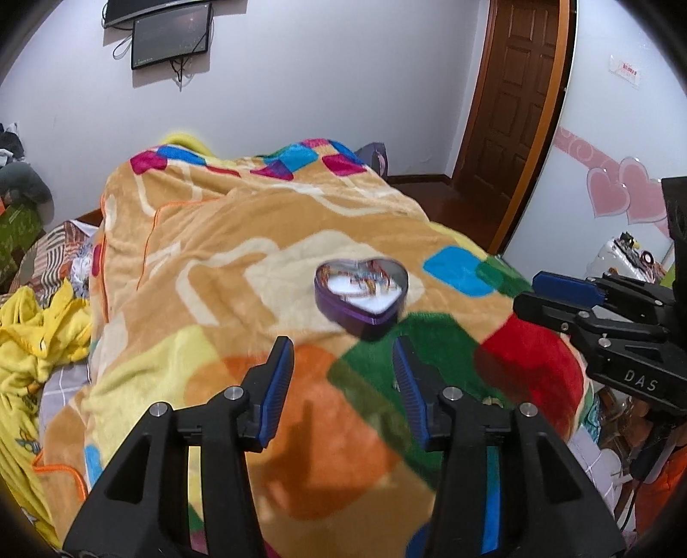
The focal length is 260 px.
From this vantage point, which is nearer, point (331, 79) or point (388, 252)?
point (388, 252)

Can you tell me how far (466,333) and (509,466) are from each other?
0.219m

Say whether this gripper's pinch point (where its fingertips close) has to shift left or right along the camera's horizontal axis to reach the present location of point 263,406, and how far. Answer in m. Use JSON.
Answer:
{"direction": "left", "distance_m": 0.025}

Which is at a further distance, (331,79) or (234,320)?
(331,79)

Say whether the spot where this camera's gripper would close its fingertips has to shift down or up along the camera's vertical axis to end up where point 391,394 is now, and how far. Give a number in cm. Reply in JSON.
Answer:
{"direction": "down", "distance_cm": 6.6}

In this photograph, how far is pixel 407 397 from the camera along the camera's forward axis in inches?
3.44

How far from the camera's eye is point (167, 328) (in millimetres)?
224

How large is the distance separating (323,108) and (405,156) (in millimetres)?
781

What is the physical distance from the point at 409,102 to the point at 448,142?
605 mm

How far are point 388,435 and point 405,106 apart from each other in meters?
1.912

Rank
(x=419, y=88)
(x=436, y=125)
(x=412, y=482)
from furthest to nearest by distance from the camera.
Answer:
1. (x=436, y=125)
2. (x=419, y=88)
3. (x=412, y=482)

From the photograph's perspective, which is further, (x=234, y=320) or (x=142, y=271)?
(x=142, y=271)

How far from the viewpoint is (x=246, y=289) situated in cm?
28.0

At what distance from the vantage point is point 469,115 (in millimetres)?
1665

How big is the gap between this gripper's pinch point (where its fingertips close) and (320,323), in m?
0.133

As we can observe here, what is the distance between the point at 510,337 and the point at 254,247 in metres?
0.330

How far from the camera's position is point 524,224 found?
3.441 ft

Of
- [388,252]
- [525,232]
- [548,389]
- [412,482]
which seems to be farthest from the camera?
[525,232]

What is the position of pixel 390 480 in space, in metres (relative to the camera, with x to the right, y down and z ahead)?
(0.032, 0.141, 0.140)

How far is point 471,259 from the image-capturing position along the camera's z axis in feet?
1.197

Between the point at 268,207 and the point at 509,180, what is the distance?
1.874m

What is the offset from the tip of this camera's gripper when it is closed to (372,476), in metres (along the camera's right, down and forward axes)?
(0.020, 0.101, 0.010)

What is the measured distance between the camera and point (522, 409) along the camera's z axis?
0.205ft

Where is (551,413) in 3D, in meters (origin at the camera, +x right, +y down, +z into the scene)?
(0.217, 0.143, 0.184)

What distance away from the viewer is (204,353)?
0.187m

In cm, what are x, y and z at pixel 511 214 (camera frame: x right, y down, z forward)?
(80.7, -30.1, 106.6)

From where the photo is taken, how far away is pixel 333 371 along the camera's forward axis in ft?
0.723
